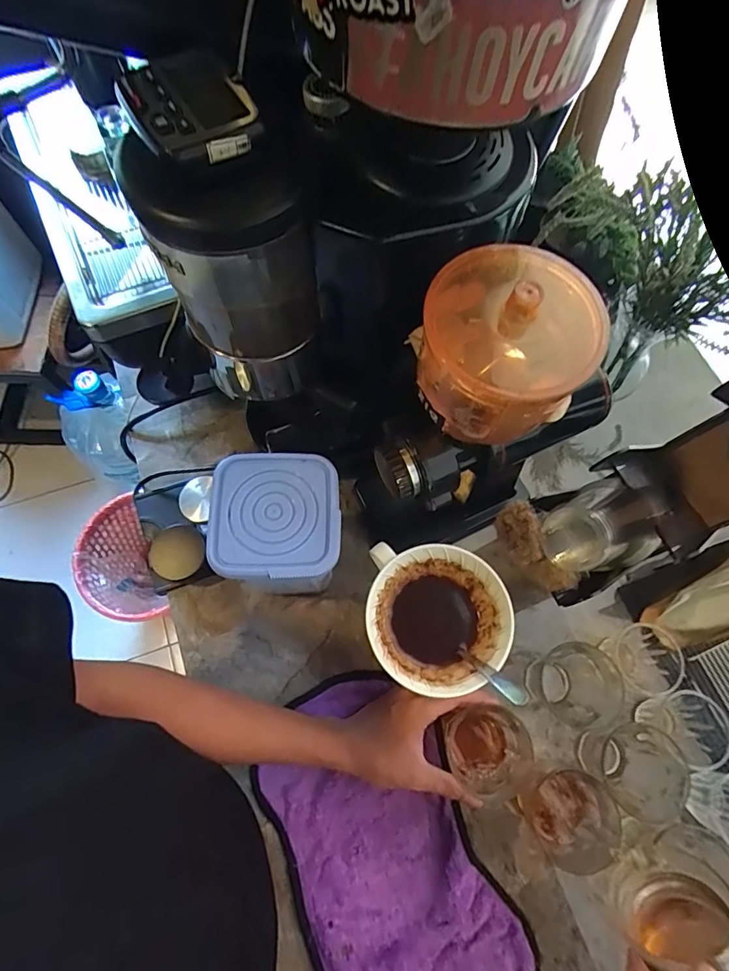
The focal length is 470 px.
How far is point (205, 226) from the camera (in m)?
0.300
